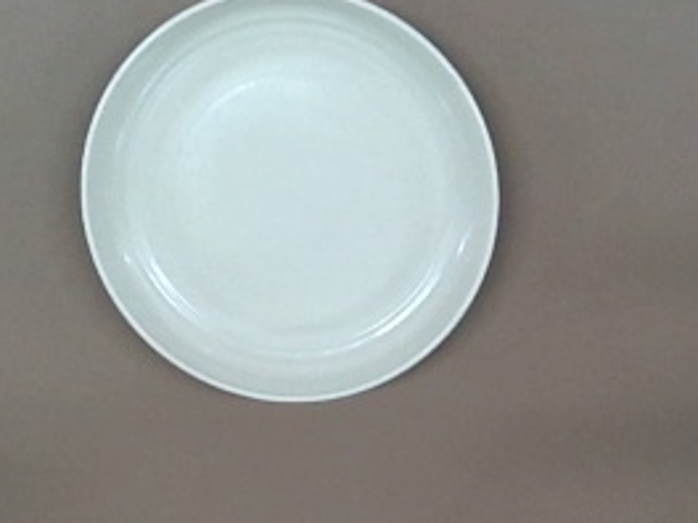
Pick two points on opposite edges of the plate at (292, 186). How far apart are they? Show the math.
True span ≈ 19.8 cm
Edge pixels: (83, 192), (498, 192)
Span in the image = 498 - 83 = 415 px
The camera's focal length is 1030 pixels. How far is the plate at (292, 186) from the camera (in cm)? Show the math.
Depth = focal length × true span / span in the image = 1030 × 19.8 / 415 = 49.1 cm
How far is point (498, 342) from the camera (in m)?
0.54
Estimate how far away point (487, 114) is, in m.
0.50
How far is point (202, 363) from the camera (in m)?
0.52
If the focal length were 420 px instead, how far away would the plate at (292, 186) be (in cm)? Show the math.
Depth = focal length × true span / span in the image = 420 × 19.8 / 415 = 20.0 cm
